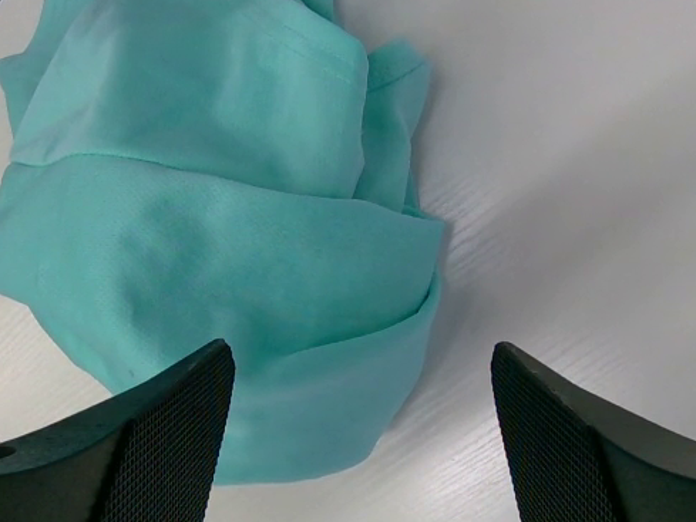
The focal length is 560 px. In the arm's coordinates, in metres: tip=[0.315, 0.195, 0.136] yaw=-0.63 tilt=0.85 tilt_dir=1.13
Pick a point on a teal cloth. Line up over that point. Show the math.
Teal cloth: at (207, 185)
Spot straight below the gripper: (399, 324)
Offset right in the image ≈ -0.060 m
Offset up in the image ≈ 0.049 m
Image right, in the arm's axes = (cos(yaw), sin(yaw)) = (cos(-0.63), sin(-0.63)) = (0.808, -0.589)
Image up, in the arm's axes = (-sin(yaw), cos(yaw)) = (0.589, 0.808)
Move = offset right × image right + offset up × image up = -0.060 × (0.808, -0.589) + 0.049 × (0.589, 0.808) = (-0.020, 0.075) m
Target = tip + move = (0.315, 0.195) + (-0.020, 0.075) = (0.295, 0.270) m
Distance to move = √((-0.020)² + 0.075²) = 0.078 m
Lined up already (within 0.02 m)? 0.078 ≥ 0.02, so no
